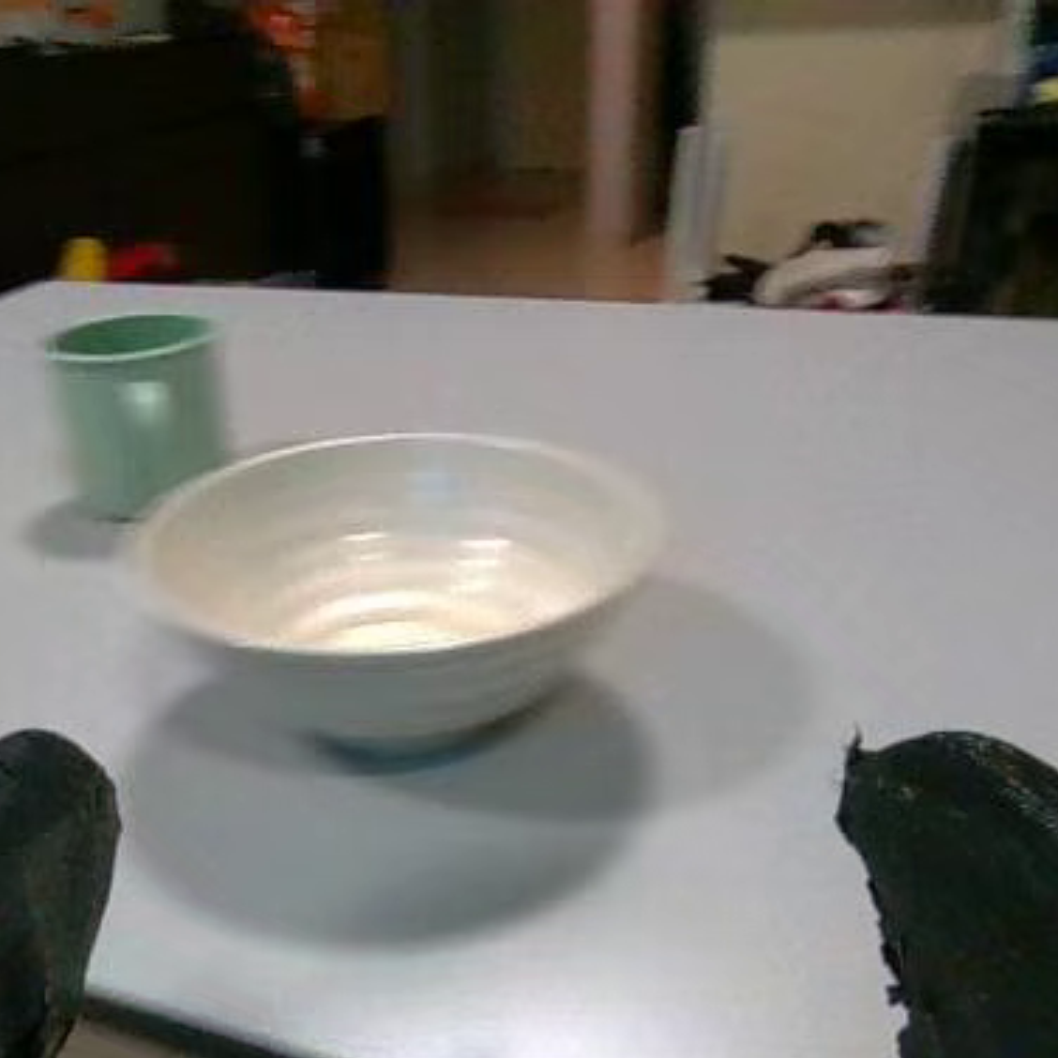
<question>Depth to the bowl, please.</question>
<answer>39.3 cm.</answer>
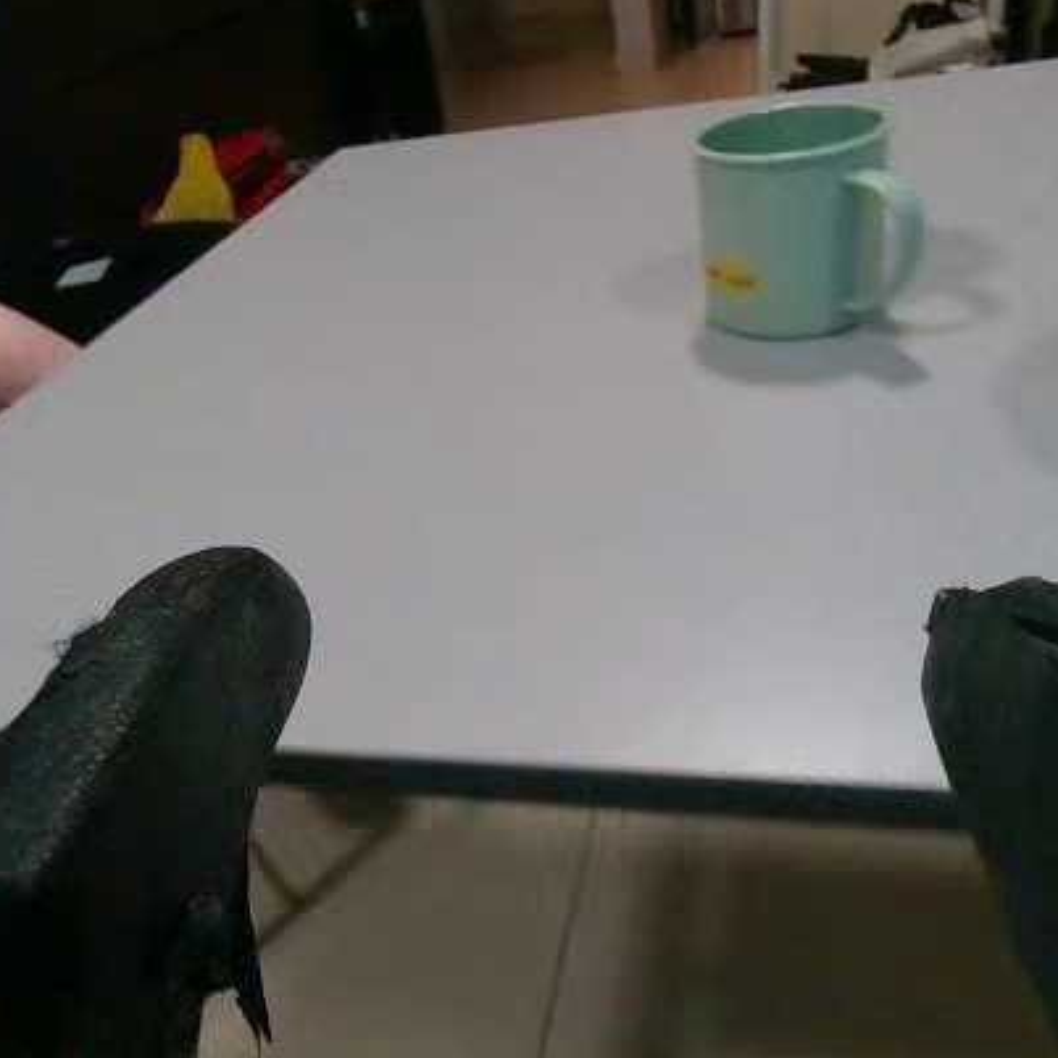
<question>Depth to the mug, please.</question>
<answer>41.2 cm.</answer>
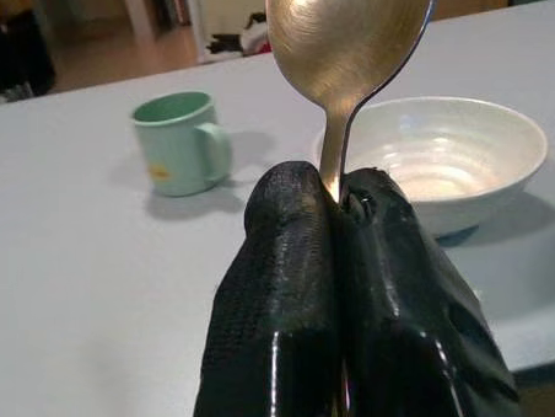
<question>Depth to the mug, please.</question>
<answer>44.1 cm.</answer>
